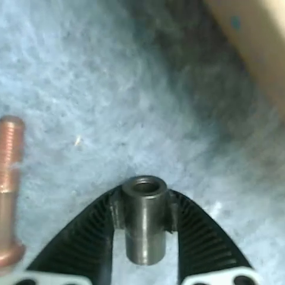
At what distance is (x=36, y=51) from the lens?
98mm

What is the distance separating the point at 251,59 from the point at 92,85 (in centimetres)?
5.6

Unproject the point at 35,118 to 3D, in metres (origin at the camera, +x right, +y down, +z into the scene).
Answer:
(-0.042, -0.010, 0.108)

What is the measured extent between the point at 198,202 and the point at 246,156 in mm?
30

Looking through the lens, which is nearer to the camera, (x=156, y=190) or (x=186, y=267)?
(x=186, y=267)

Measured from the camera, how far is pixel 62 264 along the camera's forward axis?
0.080 m

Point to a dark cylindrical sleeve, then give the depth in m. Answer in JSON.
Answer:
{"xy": [145, 231], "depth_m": 0.104}

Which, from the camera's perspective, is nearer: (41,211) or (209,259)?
(209,259)

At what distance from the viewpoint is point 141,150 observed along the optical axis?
0.110 m

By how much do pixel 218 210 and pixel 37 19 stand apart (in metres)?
0.104

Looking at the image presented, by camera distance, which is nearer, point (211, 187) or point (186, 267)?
point (186, 267)

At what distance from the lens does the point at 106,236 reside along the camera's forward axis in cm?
9.4

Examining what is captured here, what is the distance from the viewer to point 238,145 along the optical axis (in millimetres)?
106

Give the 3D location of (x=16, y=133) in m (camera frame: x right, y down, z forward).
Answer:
(-0.048, -0.004, 0.106)

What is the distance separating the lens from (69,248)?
0.282 feet

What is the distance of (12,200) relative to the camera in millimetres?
118

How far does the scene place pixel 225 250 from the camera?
84mm
